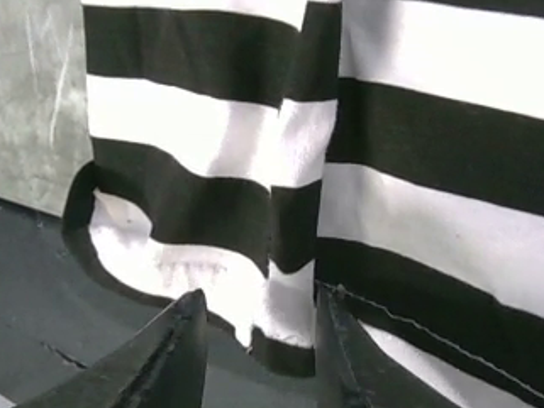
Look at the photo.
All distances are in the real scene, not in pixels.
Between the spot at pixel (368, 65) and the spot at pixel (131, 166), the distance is 8 centimeters.
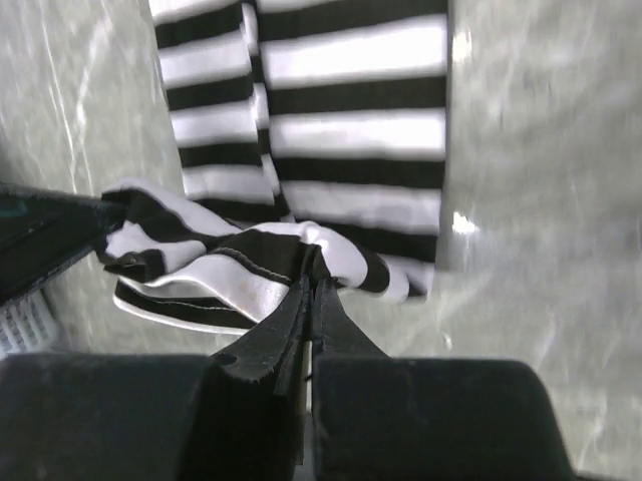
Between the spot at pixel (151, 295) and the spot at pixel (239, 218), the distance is 10 centimeters.
